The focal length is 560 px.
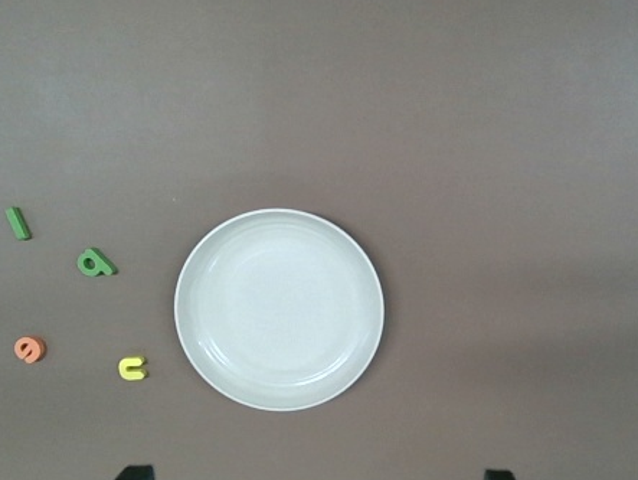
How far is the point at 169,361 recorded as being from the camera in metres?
0.572

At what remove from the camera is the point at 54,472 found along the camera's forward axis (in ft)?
1.965

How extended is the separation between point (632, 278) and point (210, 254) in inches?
16.24

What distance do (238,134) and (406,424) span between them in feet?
1.095

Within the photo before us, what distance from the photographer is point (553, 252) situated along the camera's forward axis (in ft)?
1.733

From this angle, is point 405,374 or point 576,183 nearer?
point 576,183

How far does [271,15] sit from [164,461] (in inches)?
18.07

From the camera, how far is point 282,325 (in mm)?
553

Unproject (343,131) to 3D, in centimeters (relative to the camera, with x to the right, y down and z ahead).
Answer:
(2.4, -10.0, 52.9)

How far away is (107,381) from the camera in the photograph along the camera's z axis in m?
0.580

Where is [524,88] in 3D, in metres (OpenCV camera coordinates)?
(0.191, -0.140, 0.511)

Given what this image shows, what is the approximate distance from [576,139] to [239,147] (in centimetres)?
31.7

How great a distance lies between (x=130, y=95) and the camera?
0.540 m

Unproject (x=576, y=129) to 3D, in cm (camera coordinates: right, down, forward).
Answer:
(24.2, -10.4, 51.2)

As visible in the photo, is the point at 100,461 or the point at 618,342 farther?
the point at 100,461

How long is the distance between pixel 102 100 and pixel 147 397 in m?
0.295

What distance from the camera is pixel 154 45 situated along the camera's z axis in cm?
53.2

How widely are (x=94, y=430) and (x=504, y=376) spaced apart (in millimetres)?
431

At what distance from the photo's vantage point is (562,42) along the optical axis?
504 millimetres

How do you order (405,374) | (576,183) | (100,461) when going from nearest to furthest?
(576,183), (405,374), (100,461)

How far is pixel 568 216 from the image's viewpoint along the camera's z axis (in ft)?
1.715

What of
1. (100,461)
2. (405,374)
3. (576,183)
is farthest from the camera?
(100,461)
